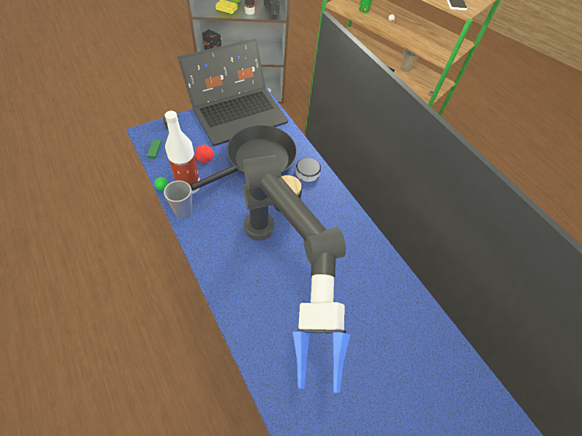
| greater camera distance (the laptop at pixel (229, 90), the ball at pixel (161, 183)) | laptop |
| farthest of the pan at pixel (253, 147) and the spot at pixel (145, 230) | spot at pixel (145, 230) |
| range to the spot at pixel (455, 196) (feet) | 3.9 |
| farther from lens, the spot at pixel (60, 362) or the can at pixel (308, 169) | spot at pixel (60, 362) |
